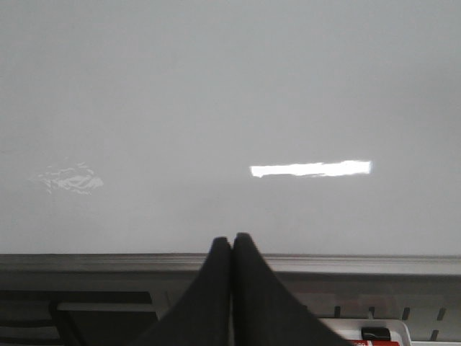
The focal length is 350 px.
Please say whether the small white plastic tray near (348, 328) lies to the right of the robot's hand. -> Yes.
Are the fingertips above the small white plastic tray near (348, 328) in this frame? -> Yes.
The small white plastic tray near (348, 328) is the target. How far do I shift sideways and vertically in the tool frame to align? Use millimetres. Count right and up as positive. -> 144, -270
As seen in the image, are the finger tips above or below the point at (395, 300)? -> Above.
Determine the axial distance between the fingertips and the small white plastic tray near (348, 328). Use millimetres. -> 238
